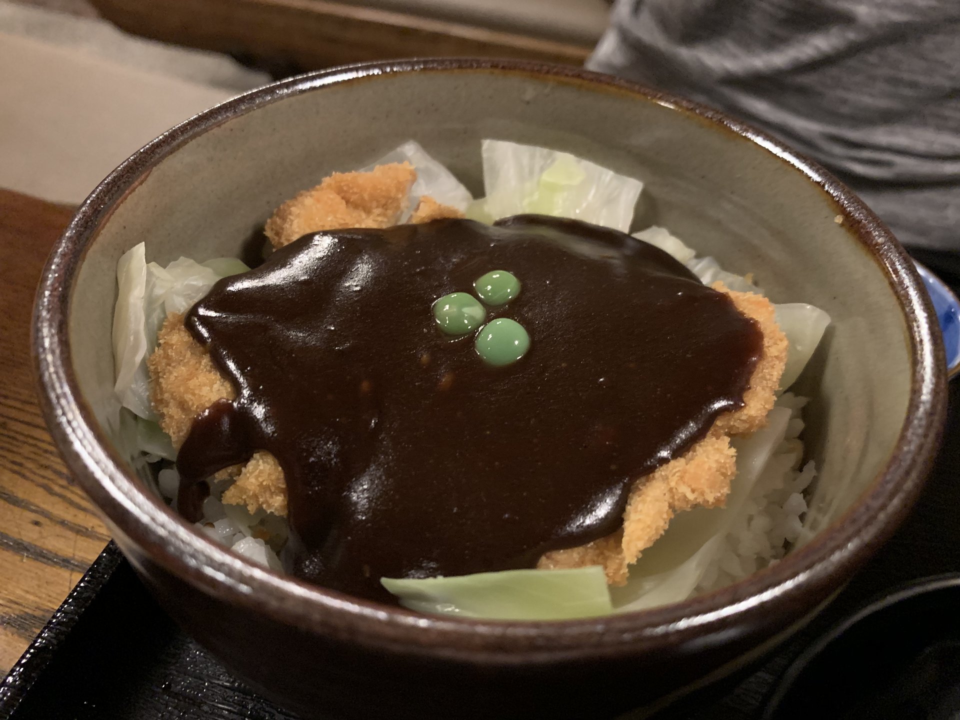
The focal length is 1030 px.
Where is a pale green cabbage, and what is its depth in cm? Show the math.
Position in the image: (509, 594)
Edges: (384, 587), (609, 594)
Size in the image = sqrt((609 - 384)**2 + (594 - 587)**2) = 225 px
Real size ~ 3.9 cm
Distance from the camera = focal length * real size / size in the image = 1030 * 3.9 / 225 = 17.9 cm
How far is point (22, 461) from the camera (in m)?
0.25
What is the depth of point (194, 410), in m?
0.20
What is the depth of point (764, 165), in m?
0.24
